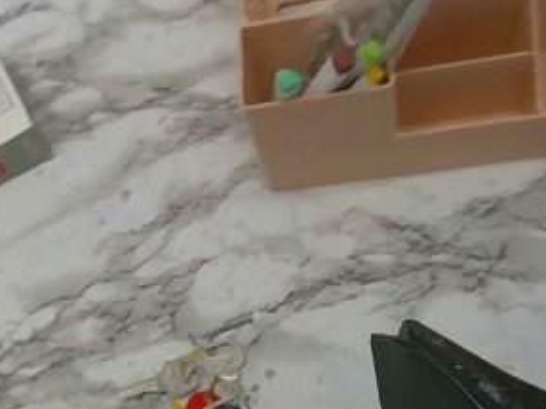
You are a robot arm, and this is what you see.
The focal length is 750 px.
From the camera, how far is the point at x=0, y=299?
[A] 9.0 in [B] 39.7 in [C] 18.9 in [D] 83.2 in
[C]
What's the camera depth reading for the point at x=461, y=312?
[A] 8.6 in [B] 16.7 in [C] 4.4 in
[B]
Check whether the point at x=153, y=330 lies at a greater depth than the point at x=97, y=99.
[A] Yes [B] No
[B]
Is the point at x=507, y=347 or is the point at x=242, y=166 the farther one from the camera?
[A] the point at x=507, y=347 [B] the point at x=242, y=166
[B]
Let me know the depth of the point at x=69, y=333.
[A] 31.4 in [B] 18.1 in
[B]
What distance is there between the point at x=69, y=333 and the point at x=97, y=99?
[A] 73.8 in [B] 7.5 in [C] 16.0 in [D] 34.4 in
[B]
